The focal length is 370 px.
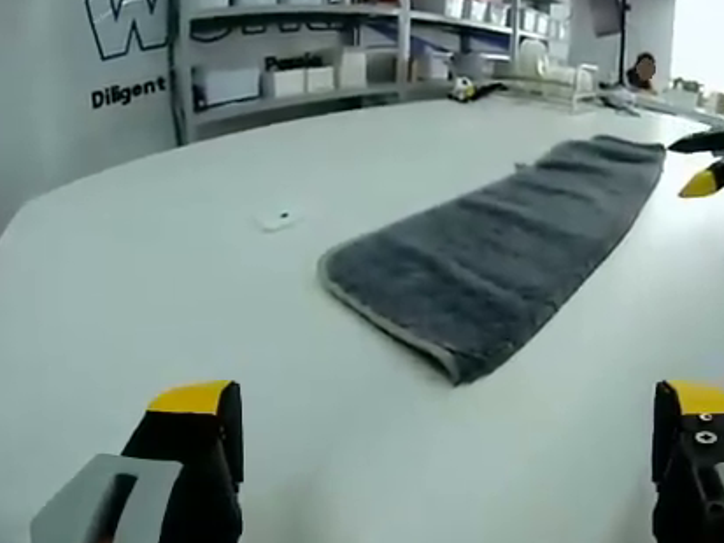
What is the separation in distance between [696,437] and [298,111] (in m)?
2.877

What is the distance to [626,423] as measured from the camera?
0.146 metres

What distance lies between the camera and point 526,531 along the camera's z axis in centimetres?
11.5

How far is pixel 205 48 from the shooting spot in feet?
6.621

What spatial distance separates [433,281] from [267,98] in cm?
224.0

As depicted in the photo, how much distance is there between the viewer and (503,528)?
0.119 m

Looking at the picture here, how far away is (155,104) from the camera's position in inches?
77.77

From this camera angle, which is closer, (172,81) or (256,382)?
(256,382)

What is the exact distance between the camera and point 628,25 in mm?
3688

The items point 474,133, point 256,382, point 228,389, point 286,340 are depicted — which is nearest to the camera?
point 228,389

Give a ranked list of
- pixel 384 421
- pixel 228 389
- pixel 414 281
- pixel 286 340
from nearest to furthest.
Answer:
pixel 228 389, pixel 384 421, pixel 286 340, pixel 414 281

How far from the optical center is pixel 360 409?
187 millimetres

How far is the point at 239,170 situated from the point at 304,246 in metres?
0.318

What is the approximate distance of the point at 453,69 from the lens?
9.630 ft

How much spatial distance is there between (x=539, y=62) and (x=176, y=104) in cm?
214.4

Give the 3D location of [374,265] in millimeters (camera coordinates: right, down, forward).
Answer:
(10, -5, 294)

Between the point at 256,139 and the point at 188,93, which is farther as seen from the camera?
the point at 188,93

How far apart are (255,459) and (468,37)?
420.3 centimetres

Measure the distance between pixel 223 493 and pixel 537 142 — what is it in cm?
75.8

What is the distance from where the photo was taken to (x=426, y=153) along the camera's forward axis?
59.9 centimetres

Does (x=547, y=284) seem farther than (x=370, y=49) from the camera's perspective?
No

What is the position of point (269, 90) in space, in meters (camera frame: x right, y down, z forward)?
(-0.649, -1.124, 2.148)

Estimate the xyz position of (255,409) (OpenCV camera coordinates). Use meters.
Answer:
(-0.061, 0.075, 0.190)
